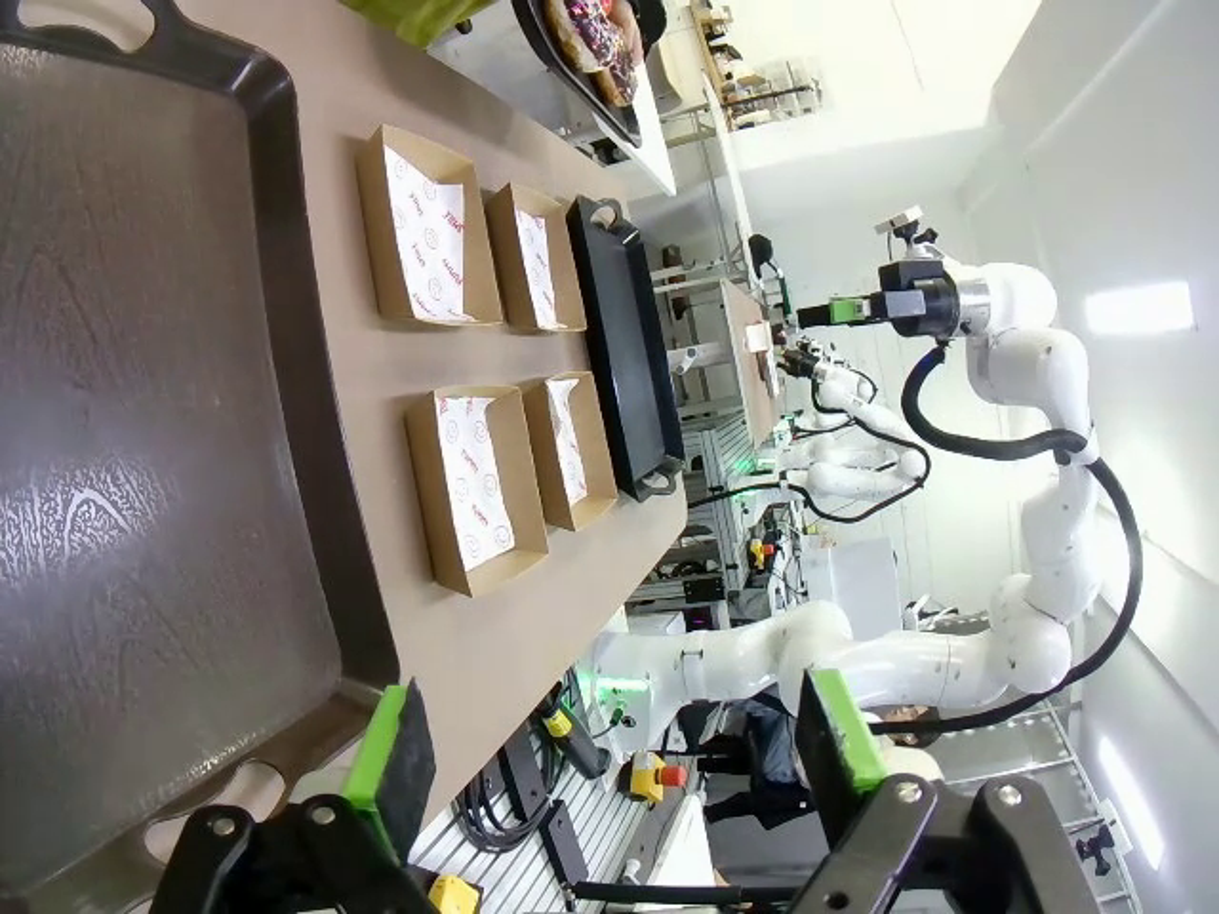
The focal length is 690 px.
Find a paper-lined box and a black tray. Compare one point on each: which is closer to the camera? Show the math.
Paper-lined box: pixel (425, 219), depth ≈ 50.9 cm
Black tray: pixel (602, 286), depth ≈ 88.1 cm
Comparison: 50.9 < 88.1
Closer to the camera: paper-lined box
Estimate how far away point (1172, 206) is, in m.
1.98
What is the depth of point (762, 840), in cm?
336.7
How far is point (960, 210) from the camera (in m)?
4.03
